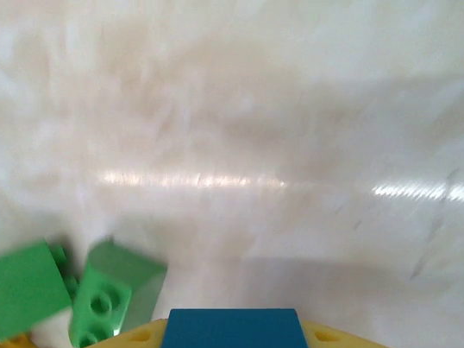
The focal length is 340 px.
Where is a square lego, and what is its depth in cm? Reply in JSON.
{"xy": [21, 288], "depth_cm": 13.2}
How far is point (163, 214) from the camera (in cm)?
13.8
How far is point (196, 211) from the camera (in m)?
0.135
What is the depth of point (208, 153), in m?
0.131
